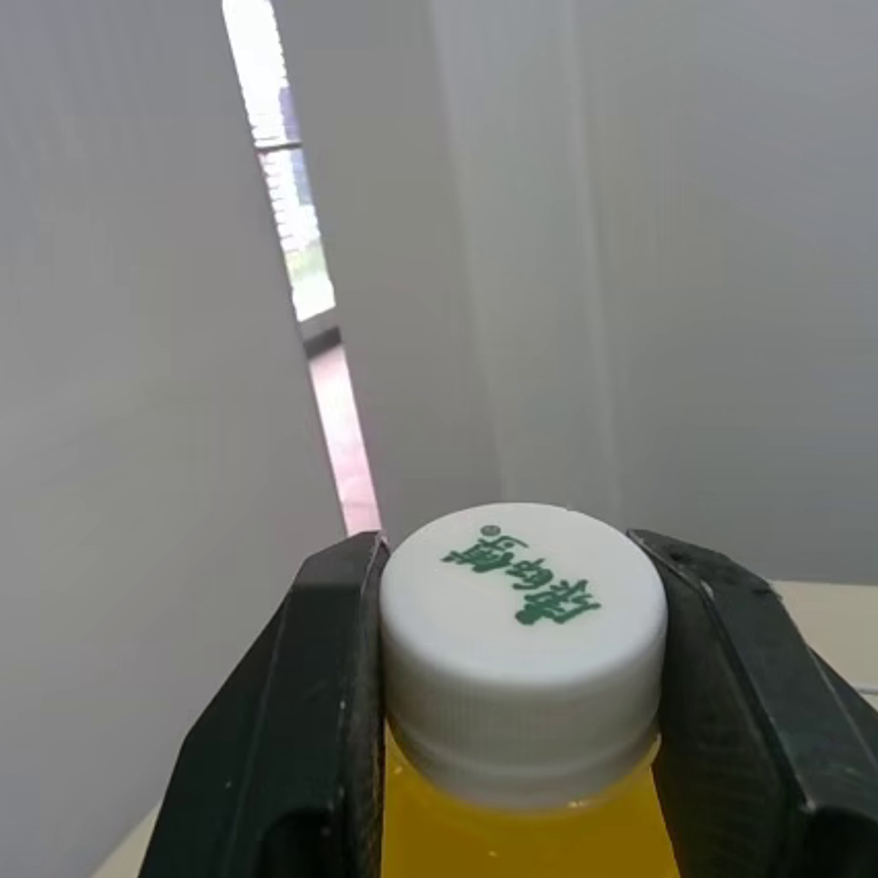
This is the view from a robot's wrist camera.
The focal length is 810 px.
Ignore everything else; how wide is the cap? Answer in cm. Reply in plain English.
Looks like 2.7 centimetres.
